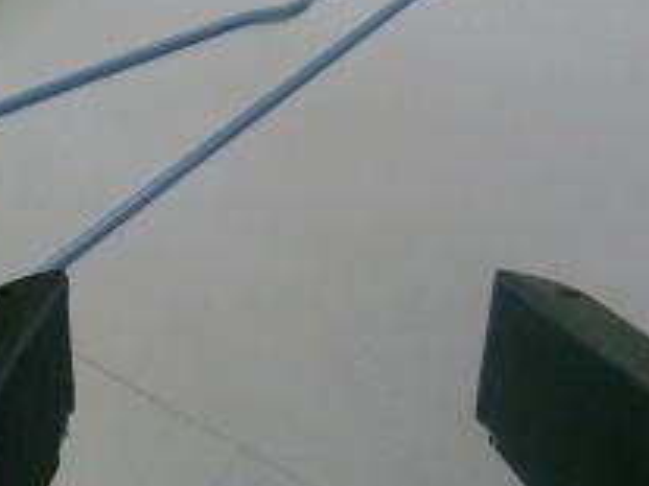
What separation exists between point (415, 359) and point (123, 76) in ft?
0.575

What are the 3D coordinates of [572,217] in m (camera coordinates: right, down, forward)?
(0.070, -0.007, 0.212)

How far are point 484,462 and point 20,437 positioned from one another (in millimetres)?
119

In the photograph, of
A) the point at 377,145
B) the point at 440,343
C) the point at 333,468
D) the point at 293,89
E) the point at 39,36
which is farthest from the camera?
the point at 39,36

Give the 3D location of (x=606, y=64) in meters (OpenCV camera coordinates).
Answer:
(0.095, -0.061, 0.256)

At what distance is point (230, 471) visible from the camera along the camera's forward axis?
0.541 feet

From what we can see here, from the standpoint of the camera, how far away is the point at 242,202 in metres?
0.226

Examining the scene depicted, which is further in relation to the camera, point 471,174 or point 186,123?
point 186,123

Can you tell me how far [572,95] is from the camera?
0.247 meters

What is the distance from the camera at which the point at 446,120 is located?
24.4cm

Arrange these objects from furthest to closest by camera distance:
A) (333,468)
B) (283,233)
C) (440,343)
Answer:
(283,233) → (440,343) → (333,468)

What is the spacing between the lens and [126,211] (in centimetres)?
22.7

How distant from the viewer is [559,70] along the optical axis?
257 millimetres

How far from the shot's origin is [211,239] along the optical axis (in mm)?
216

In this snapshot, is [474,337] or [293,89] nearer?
[474,337]

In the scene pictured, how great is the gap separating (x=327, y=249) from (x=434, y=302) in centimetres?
3.6

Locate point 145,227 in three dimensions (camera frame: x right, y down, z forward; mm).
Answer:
(-60, -5, 222)

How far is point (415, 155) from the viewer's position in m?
0.235

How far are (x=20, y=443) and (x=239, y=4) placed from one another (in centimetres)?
26.8

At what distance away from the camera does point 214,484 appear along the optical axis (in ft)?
0.535

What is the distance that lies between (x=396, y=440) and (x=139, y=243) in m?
0.104

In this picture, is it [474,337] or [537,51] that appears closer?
[474,337]

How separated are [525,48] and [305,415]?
166mm
